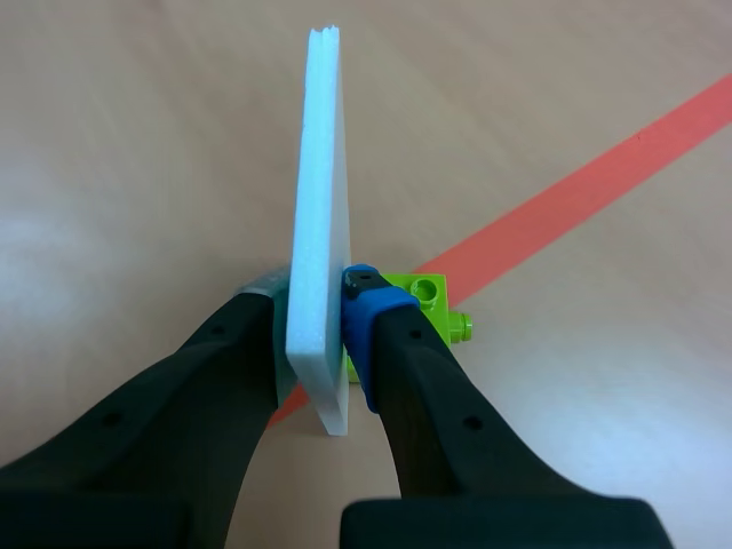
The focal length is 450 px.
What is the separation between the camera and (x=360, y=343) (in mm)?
99

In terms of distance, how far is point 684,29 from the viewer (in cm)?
23.7

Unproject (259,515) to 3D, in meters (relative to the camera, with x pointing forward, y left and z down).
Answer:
(0.140, 0.036, 0.077)

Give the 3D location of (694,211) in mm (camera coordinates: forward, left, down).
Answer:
(190, -138, -26)

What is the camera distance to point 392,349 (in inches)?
3.25

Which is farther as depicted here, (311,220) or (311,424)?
(311,424)

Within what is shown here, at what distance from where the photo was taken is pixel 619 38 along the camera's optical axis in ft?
0.764

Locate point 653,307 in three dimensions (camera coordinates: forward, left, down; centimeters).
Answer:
(17.2, -10.9, 1.4)

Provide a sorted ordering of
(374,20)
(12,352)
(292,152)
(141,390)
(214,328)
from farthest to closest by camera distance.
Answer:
(374,20)
(292,152)
(12,352)
(214,328)
(141,390)

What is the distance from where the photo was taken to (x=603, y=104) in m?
0.214

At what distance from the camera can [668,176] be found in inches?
7.75

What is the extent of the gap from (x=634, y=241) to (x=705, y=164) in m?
0.059

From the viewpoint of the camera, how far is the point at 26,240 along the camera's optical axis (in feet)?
0.582

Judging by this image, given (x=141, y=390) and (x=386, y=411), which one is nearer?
(x=141, y=390)

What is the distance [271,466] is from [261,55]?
190mm

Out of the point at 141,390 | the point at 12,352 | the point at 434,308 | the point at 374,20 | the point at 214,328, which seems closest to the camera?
the point at 141,390

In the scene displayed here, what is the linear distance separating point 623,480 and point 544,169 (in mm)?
125

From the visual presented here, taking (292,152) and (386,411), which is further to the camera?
(292,152)

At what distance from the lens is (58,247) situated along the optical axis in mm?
177

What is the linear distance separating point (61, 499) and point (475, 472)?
0.149 ft

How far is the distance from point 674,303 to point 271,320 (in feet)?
0.519

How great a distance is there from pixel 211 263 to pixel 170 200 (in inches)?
1.42

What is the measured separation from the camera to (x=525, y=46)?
0.229 m
